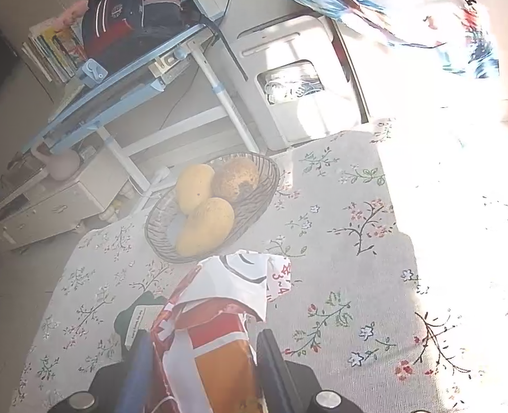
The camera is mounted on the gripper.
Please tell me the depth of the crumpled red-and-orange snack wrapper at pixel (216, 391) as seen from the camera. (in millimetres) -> 93
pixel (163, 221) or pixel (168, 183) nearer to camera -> pixel (163, 221)
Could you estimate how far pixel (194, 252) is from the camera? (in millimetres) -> 286
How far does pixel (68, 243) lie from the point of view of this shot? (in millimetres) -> 1606
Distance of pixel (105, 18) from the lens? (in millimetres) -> 746
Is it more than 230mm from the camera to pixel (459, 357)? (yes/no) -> No
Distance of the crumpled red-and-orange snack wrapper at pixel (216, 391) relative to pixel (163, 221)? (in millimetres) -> 273
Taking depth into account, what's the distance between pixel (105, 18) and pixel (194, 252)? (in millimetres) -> 832
